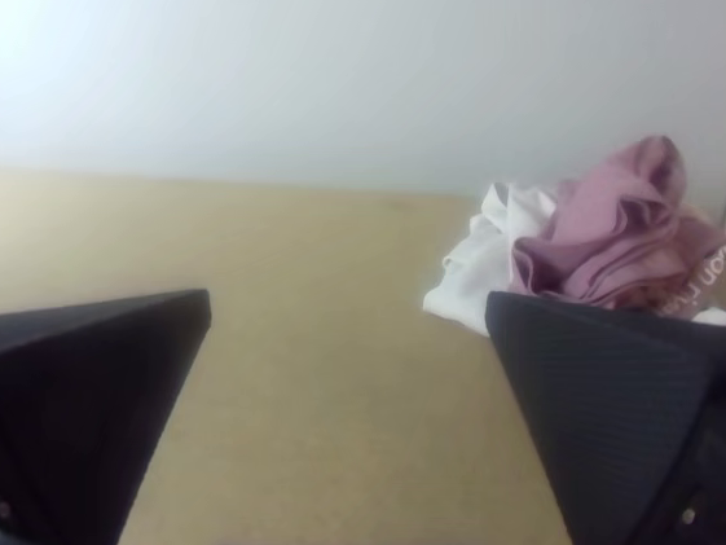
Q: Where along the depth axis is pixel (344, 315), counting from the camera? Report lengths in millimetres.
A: 342 mm
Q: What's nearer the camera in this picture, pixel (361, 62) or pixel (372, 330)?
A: pixel (372, 330)
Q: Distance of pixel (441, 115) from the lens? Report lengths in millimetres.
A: 614 mm
